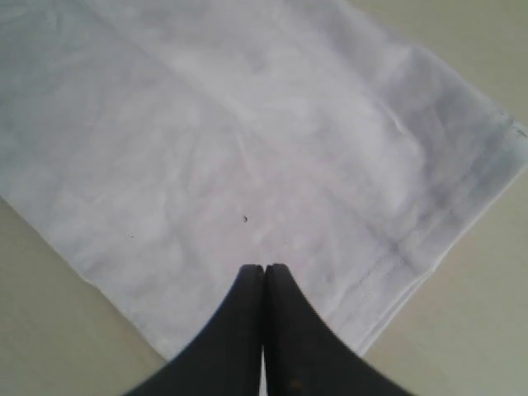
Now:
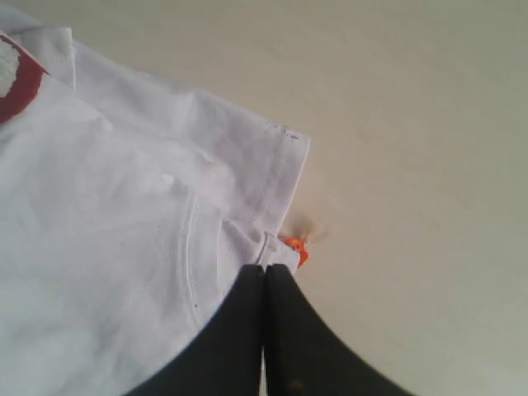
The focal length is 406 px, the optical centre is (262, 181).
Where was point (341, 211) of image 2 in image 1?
out of view
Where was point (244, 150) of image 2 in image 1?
[447, 131]
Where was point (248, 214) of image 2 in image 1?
[427, 206]
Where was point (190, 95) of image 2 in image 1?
[407, 49]
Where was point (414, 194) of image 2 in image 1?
out of view
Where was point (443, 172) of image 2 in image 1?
out of view
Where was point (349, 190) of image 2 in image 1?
out of view
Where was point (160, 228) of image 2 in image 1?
[327, 188]
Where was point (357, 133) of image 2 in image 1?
out of view
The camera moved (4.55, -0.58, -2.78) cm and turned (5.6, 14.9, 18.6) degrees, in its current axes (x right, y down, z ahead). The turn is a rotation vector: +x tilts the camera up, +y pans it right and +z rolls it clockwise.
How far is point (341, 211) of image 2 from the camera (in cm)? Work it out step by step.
In image 1: out of view, so can't triangulate
Estimated depth ≈ 29.1 cm
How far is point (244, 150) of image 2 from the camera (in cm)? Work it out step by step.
In image 1: (447, 131)
Lens distortion: small
Without the rotation = (447, 131) rotated by (-5.6, -14.9, -18.6) degrees = (314, 137)
Shift in x = 314 − 244 = 70 px
Pixels from centre = 314 − 262 = 52 px
Depth = (focal length × move right − pixels from centre × move ahead) ÷ shift = (406 × 4.55 − 52 × (-2.78)) ÷ 70 = (1847.3 − (-144.56)) ÷ 70 = 1991.86 ÷ 70 = 28.5 cm
